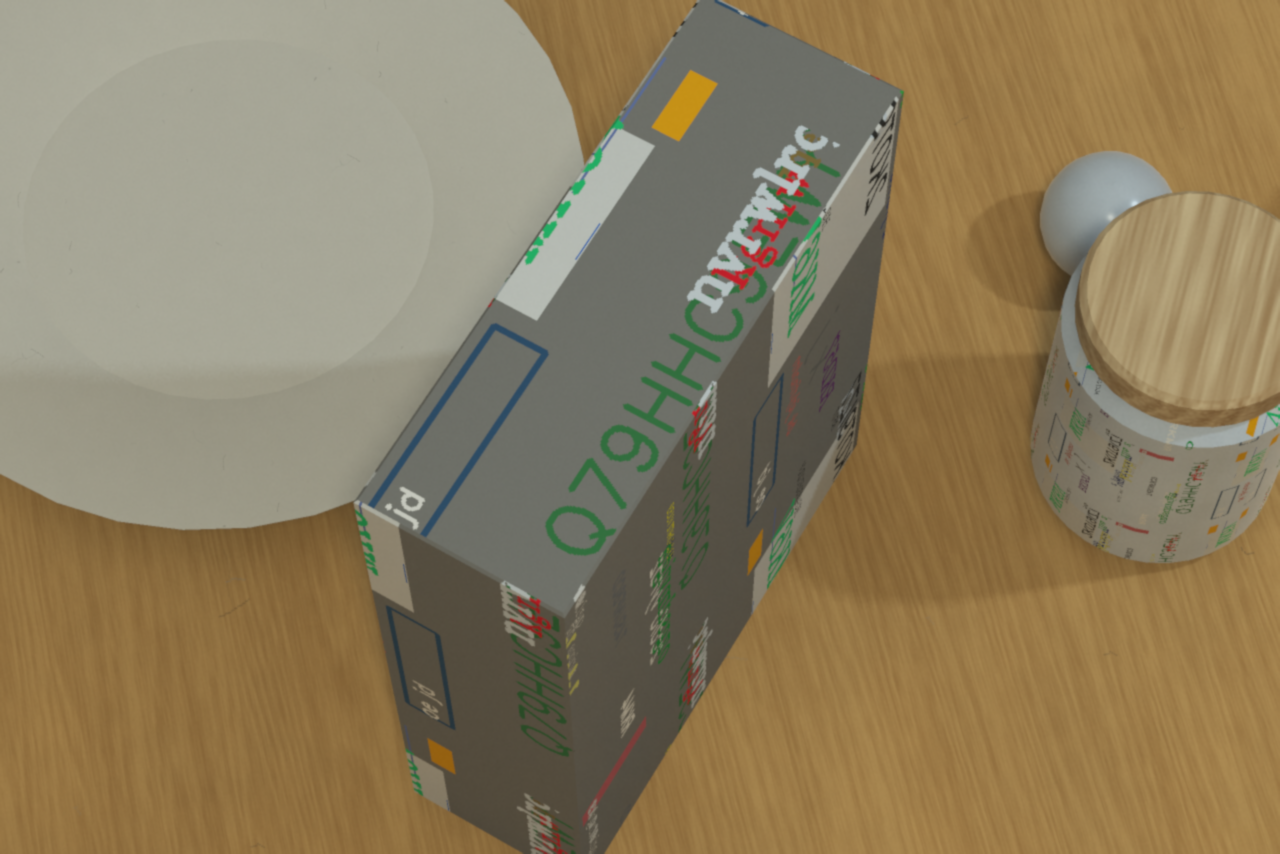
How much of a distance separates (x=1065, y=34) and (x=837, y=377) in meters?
0.208

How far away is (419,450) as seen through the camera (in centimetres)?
76.8

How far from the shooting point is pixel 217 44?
1062 mm

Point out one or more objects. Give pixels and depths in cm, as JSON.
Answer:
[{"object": "jar", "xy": [1166, 380], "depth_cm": 89.0}, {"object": "box", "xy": [633, 434], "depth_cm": 76.9}]

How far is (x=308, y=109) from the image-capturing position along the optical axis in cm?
105.1

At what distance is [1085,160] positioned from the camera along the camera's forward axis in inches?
39.53

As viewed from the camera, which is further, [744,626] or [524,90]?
[524,90]

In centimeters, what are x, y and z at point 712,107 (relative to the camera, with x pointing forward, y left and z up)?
(80.8, -1.8, 8.0)

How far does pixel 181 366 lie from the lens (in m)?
1.011

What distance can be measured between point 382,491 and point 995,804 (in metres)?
0.270

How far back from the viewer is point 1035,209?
1.039 meters

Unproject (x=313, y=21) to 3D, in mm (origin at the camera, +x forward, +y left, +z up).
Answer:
(1062, 108, 134)

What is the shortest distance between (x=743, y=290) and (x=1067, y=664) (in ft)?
0.780

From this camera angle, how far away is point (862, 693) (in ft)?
3.176

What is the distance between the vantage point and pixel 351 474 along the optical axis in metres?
0.985

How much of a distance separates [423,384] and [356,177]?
82 mm

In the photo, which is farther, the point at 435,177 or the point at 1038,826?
the point at 435,177
